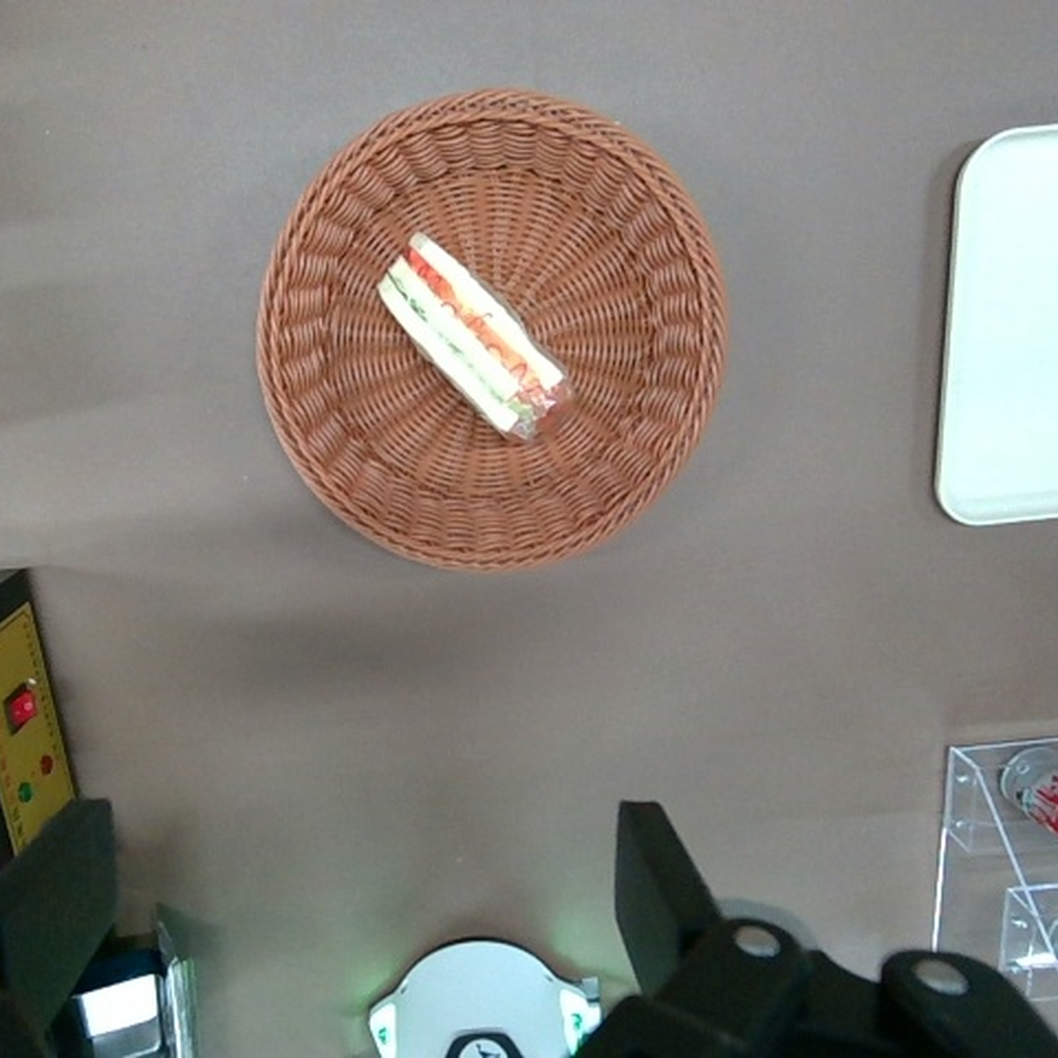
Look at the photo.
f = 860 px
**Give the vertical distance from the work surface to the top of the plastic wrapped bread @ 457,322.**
Around 5.2 inches.

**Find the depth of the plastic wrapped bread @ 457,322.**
Around 19.7 inches.

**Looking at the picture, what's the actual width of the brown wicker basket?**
Around 11.4 inches.

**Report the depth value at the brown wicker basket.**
Around 21.9 inches.

